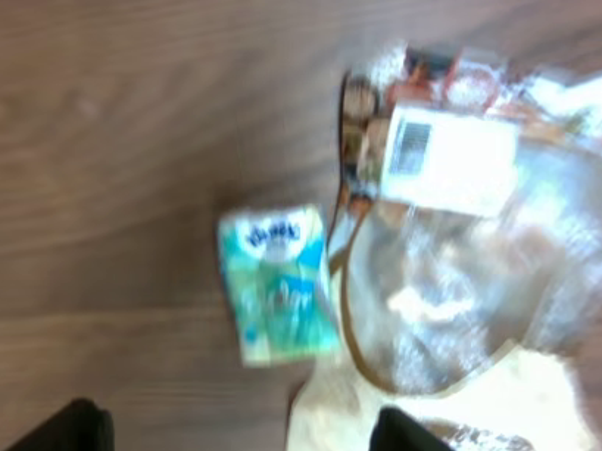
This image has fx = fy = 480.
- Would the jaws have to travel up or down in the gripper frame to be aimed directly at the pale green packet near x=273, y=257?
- down
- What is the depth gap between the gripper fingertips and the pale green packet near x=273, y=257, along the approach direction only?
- about 13 cm
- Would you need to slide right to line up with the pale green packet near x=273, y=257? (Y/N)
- Y
